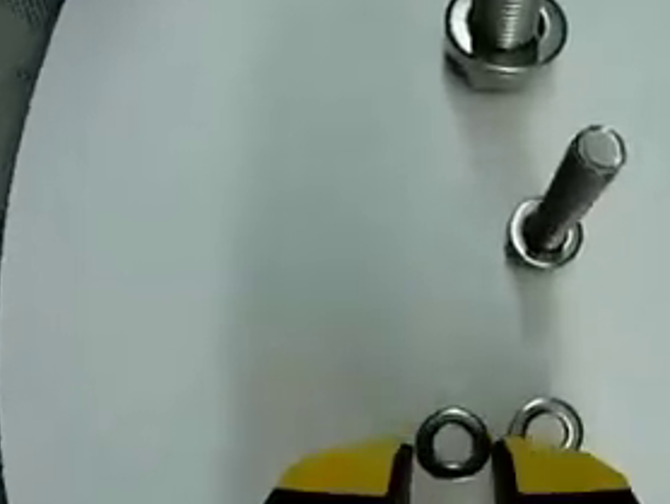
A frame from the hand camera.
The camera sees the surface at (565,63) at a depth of 14.3 centimeters.
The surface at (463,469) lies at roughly 12.1 centimeters from the camera.
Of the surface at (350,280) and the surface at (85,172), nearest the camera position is the surface at (350,280).
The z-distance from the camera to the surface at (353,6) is 16.4 centimeters.
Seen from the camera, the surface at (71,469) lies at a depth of 14.4 centimeters.
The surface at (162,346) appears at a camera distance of 14.7 centimeters.
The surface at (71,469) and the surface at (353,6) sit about 18.6 centimeters from each other.
